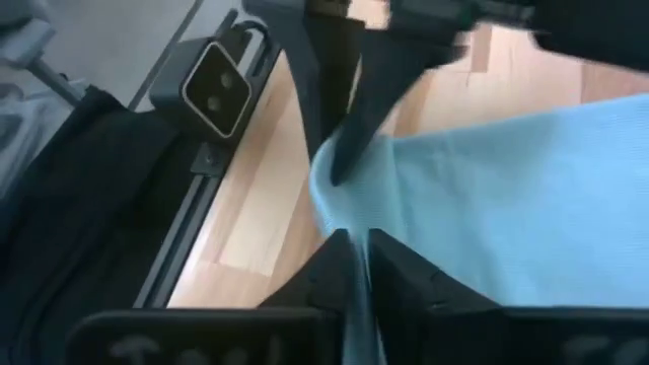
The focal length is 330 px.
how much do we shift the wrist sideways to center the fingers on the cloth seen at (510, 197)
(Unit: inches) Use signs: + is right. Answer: 2.8
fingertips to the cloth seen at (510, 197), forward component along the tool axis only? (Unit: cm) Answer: 3.9
